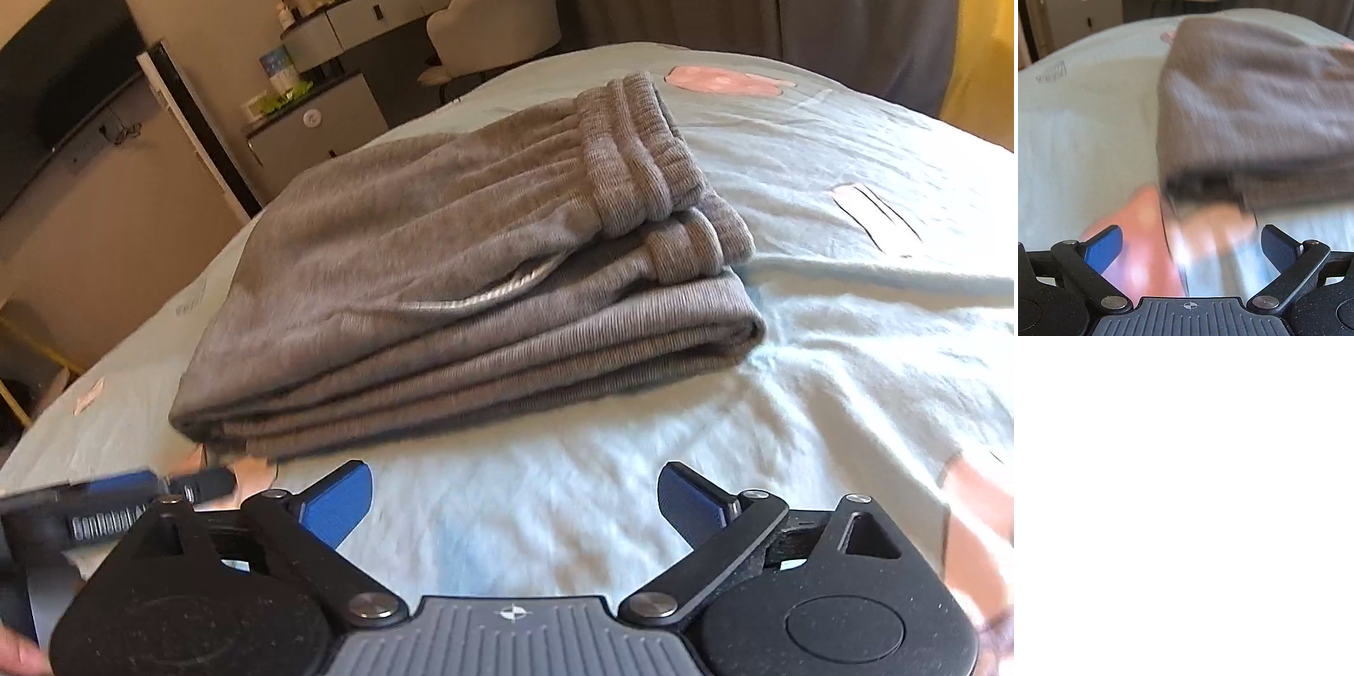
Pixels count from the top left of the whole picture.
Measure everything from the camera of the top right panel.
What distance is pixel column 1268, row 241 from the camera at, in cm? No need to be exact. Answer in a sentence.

From the lens, pixel column 1268, row 241 is about 12 cm away.

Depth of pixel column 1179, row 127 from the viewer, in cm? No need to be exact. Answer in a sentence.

The camera is separated from pixel column 1179, row 127 by 19 cm.

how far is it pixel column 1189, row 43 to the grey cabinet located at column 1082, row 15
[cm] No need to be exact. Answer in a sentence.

Measured point to point, pixel column 1189, row 43 and the grey cabinet located at column 1082, row 15 are 124 cm apart.

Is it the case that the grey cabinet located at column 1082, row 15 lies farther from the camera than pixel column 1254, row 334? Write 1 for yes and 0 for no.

1

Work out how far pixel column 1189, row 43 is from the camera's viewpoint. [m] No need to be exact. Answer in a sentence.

Pixel column 1189, row 43 sits 0.26 m from the camera.

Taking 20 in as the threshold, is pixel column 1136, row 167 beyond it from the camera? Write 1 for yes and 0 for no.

0

